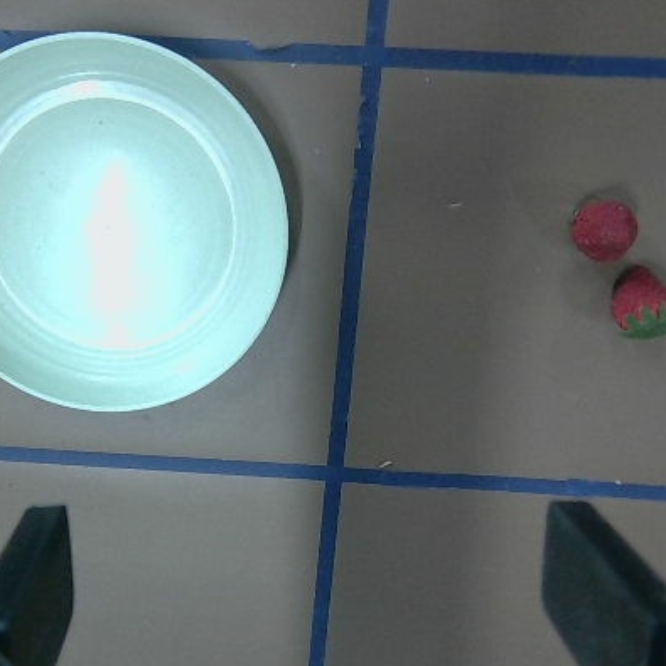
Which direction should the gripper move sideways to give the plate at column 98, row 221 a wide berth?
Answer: right
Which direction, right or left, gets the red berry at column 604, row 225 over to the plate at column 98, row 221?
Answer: left
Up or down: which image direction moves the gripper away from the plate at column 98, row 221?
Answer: down
